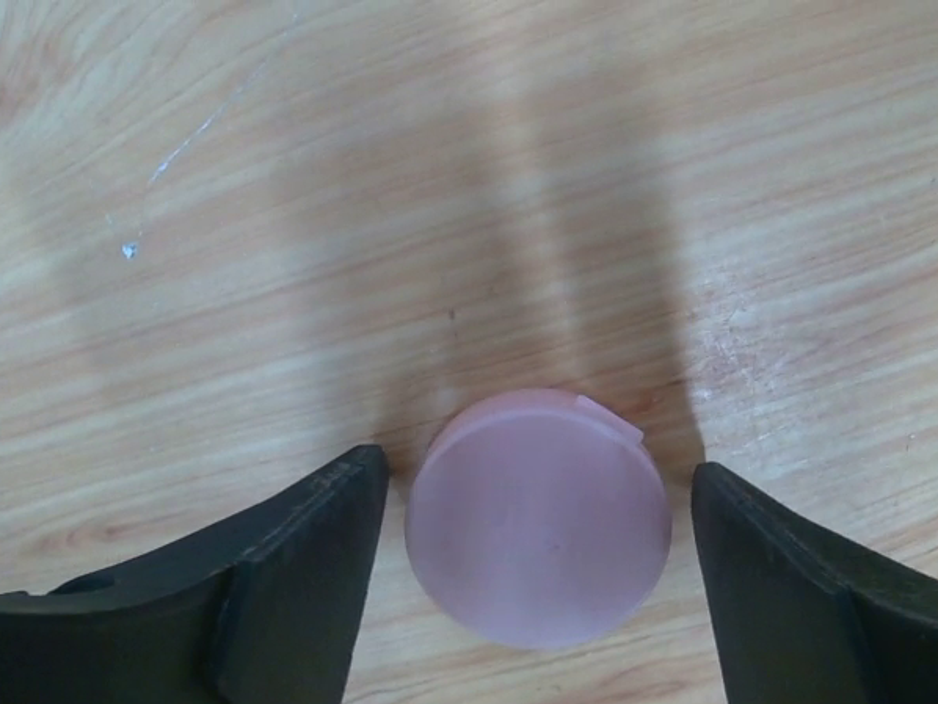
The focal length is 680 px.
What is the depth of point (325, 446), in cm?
14.9
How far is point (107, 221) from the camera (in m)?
0.135
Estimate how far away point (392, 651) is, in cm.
16.5
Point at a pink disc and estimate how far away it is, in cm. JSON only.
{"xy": [538, 518], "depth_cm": 13.8}
